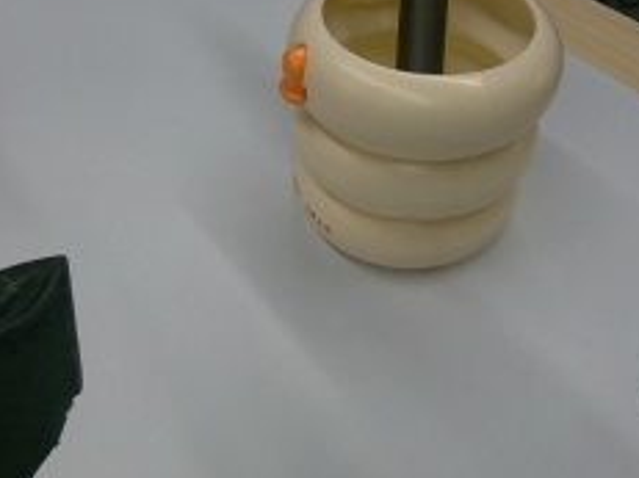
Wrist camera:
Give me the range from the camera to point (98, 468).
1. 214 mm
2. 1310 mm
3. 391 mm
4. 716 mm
1.
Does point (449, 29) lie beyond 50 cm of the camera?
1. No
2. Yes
1.
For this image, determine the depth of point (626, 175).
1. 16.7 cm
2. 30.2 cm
2.
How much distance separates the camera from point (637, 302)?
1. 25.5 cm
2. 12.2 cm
1.
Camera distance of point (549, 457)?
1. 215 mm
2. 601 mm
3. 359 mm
1.
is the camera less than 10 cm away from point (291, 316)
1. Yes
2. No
2.
